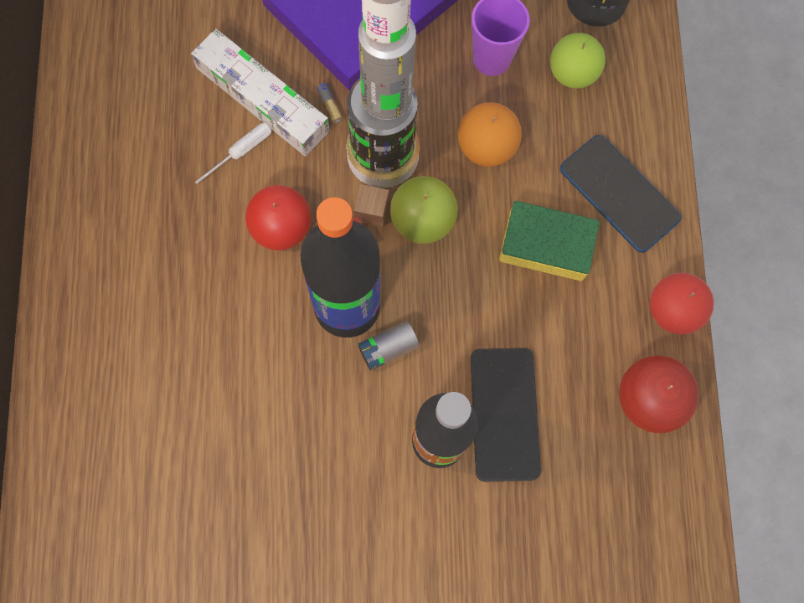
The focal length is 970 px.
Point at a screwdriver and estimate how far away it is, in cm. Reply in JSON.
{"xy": [244, 145], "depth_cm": 113.8}
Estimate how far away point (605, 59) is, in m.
1.150
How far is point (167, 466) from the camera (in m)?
1.055
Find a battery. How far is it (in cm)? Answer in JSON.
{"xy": [330, 103], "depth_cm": 115.6}
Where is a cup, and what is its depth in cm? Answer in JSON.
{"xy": [499, 28], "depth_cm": 116.6}
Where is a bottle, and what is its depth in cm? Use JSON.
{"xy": [444, 430], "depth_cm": 87.6}
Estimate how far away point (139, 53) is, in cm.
118.4
